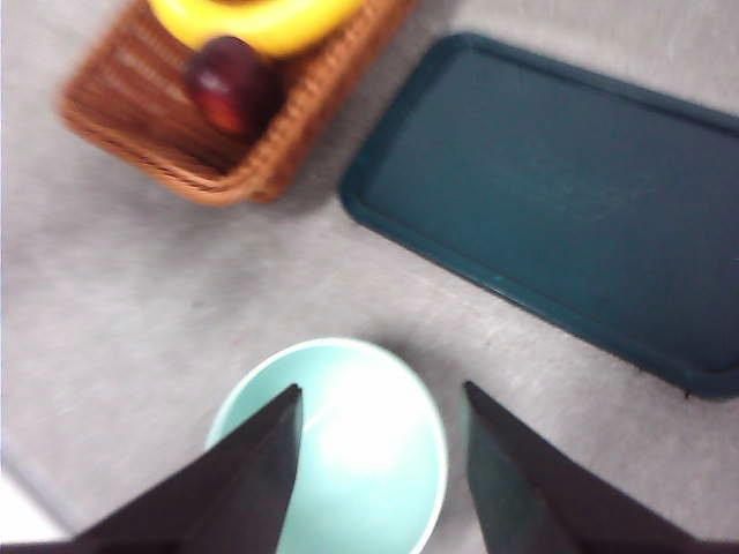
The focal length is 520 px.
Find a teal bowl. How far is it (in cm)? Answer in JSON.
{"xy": [371, 481], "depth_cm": 29.1}
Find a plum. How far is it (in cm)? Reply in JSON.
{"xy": [234, 85], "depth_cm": 34.2}
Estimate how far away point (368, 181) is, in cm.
35.7
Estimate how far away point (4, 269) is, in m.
0.413
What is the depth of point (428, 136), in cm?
35.8
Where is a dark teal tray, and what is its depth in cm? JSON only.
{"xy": [573, 189], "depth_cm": 31.9}
